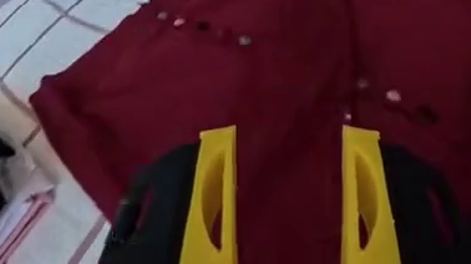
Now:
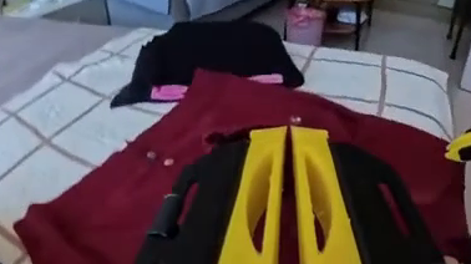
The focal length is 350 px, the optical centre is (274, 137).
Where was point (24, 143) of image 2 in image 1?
[44, 19]
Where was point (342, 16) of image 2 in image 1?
out of view
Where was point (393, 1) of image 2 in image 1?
out of view
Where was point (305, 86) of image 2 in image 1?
out of view
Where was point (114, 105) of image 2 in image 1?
out of view
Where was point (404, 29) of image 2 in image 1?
out of view
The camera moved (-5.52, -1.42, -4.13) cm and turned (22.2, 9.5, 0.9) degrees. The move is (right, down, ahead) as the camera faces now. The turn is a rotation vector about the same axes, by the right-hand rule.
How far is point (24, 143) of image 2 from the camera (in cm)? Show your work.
Same point in image 1: (44, 19)
Lens distortion: too large to triangulate
Depth by eye ≈ 55.6 cm
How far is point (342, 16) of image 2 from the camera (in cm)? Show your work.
Same point in image 1: out of view, so can't triangulate
Depth by eye ≈ 234.4 cm
